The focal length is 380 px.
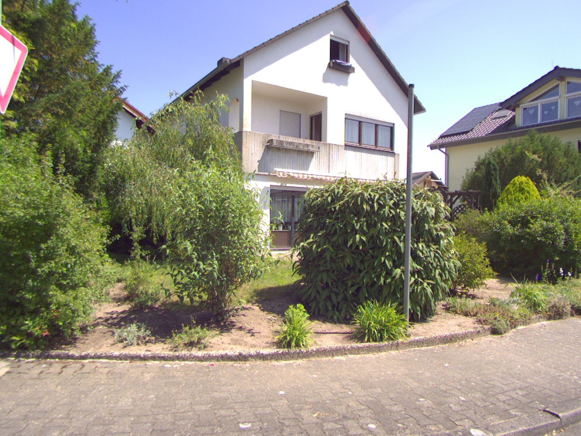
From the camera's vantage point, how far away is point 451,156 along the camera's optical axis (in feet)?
91.9

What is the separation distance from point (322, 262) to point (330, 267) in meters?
0.28

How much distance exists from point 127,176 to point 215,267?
5846 millimetres

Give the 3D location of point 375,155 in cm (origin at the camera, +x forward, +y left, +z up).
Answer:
(1503, -325, 233)

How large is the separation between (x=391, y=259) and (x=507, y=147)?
15.2 m

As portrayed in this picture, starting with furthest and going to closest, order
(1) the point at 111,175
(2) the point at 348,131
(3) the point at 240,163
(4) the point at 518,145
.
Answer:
1. (4) the point at 518,145
2. (2) the point at 348,131
3. (3) the point at 240,163
4. (1) the point at 111,175

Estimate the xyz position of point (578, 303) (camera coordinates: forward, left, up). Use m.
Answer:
(6.50, -4.63, -1.33)

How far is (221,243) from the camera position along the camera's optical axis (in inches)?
179

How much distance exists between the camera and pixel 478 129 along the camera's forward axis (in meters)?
26.1

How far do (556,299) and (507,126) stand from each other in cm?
2123

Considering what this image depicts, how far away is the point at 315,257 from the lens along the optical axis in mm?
5542

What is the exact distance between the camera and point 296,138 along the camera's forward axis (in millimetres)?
12755

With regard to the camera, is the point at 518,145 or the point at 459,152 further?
the point at 459,152

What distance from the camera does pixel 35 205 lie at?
3386mm

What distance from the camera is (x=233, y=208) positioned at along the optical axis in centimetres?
446

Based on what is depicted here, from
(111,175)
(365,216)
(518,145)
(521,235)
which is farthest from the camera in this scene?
(518,145)

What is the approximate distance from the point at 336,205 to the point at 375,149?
1023cm

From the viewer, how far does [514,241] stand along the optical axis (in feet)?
30.1

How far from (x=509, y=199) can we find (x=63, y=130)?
10.3 meters

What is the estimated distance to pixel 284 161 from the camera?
12.5 meters

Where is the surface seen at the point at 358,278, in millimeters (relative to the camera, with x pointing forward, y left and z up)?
(5198, -900, -776)

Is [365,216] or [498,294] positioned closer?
[365,216]

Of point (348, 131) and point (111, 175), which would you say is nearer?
point (111, 175)
